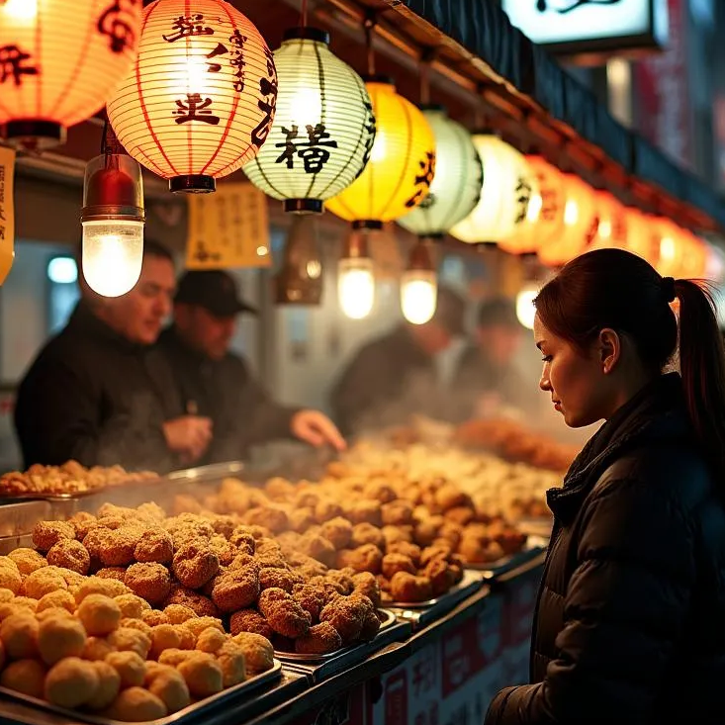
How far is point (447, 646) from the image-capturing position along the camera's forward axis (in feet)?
17.1

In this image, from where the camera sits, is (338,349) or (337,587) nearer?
(337,587)

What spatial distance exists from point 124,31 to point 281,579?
2.09 meters

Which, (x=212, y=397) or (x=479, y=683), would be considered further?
(x=212, y=397)

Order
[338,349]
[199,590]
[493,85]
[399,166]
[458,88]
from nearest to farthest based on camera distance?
[199,590] < [399,166] < [493,85] < [458,88] < [338,349]

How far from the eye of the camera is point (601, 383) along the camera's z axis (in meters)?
3.21

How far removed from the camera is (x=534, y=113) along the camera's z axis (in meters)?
6.44

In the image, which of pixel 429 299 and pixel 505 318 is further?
pixel 505 318

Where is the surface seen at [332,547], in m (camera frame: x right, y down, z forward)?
(-0.13, 0.84, 5.07)

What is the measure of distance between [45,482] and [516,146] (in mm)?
3523

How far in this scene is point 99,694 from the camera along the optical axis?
3071mm

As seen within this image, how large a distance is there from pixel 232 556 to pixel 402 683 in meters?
1.02

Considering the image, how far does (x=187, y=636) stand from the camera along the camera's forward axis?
3584 millimetres

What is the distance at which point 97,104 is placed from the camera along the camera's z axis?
296cm

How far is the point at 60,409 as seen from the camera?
6.56m

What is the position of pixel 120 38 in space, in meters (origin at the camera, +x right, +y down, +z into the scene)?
(-0.64, -0.85, 2.89)

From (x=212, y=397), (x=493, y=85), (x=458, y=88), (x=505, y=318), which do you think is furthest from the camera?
(x=505, y=318)

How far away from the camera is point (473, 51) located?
4979 mm

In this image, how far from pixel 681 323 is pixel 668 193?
7.06 metres

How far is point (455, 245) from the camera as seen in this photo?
35.1 ft

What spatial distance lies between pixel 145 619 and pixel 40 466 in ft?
6.32

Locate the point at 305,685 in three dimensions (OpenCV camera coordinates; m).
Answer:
(-0.19, 1.05, 3.64)

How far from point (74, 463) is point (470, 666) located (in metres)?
2.21
